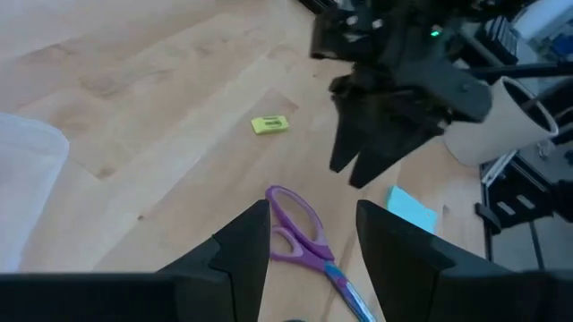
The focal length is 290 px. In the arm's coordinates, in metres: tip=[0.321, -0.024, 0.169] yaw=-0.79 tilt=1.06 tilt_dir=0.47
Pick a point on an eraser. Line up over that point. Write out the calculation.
Eraser: pixel (267, 124)
Spot straight below the gripper: (197, 299)
Gap right in the picture ≈ 0.046 m
Gap up in the picture ≈ 0.207 m
Picture right, in the arm's axes = (cos(yaw), sin(yaw)) = (cos(-0.79), sin(-0.79)) = (0.704, -0.710)
Picture up, in the arm's axes = (-sin(yaw), cos(yaw)) = (0.710, 0.704)
Move = gap right × picture right + gap up × picture up = 0.046 × (0.704, -0.710) + 0.207 × (0.710, 0.704) = (0.179, 0.113) m
Target = tip + move = (0.321, -0.024) + (0.179, 0.113) = (0.500, 0.089) m
Distance to move = √(0.179² + 0.113²) = 0.212 m
Lined up to begin with (within 0.02 m)? 0.212 ≥ 0.02, so no
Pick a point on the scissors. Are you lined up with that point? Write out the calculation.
Scissors: pixel (311, 255)
Spot straight below the gripper: (197, 299)
Gap right in the picture ≈ 0.104 m
Gap up in the picture ≈ 0.051 m
Picture right, in the arm's axes = (cos(yaw), sin(yaw)) = (cos(-0.79), sin(-0.79)) = (0.704, -0.710)
Picture up, in the arm's axes = (-sin(yaw), cos(yaw)) = (0.710, 0.704)
Move = gap right × picture right + gap up × picture up = 0.104 × (0.704, -0.710) + 0.051 × (0.710, 0.704) = (0.109, -0.038) m
Target = tip + move = (0.321, -0.024) + (0.109, -0.038) = (0.430, -0.062) m
Distance to move = √(0.109² + (-0.038)²) = 0.115 m
Lined up (within 0.02 m)? 0.115 ≥ 0.02, so no
